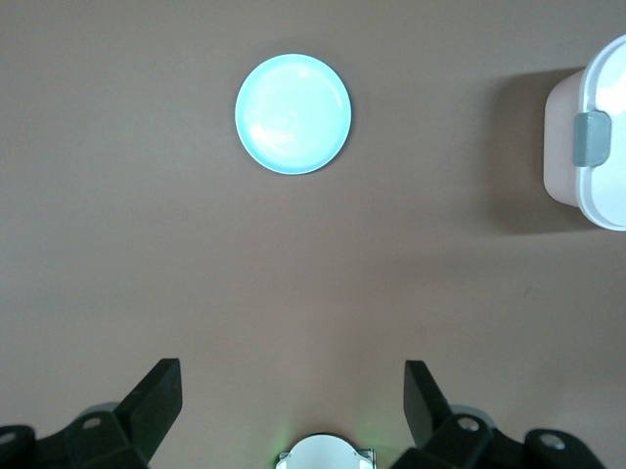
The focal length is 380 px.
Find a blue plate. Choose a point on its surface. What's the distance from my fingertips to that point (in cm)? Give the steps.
Where the fingertips would meet: pixel (292, 381), depth ~ 16.4 cm
Blue plate: pixel (291, 107), depth ~ 61.4 cm
Forward = object depth - fingertip depth = 61.4 - 16.4 = 45.0 cm
Right of the fingertips ~ -2.9 cm
Down from the fingertips ~ -27.5 cm
Straight-line distance = sqrt(forward**2 + right**2 + down**2) = sqrt(45.0**2 + (-2.9)**2 + (-27.5)**2) = 52.8 cm
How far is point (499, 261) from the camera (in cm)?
65.3
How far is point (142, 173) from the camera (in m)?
0.655
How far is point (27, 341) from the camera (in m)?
0.731
